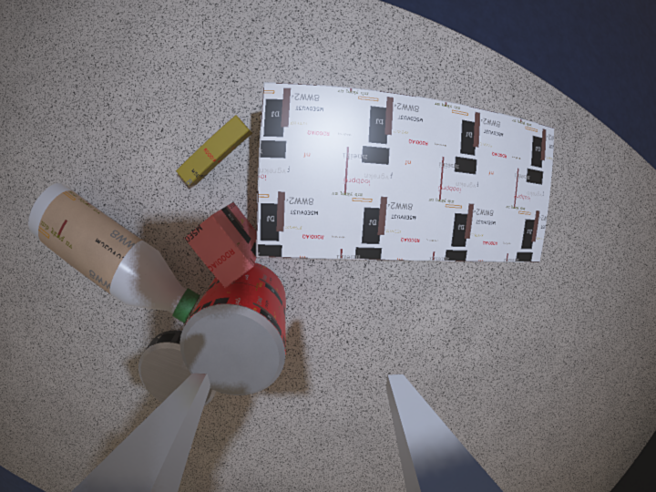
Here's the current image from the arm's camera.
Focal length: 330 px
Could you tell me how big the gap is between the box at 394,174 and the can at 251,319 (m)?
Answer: 0.031 m
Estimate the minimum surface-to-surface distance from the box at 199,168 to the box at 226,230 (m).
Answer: 0.034 m
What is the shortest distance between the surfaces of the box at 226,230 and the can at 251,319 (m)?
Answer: 0.004 m
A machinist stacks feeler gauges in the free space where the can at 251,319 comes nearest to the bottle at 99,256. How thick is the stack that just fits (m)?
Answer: 0.005 m
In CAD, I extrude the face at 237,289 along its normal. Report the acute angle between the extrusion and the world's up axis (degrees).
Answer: 90°
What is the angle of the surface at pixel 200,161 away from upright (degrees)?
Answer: 90°
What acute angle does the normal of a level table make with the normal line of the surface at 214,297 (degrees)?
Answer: 90°
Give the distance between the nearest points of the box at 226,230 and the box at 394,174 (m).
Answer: 0.008 m
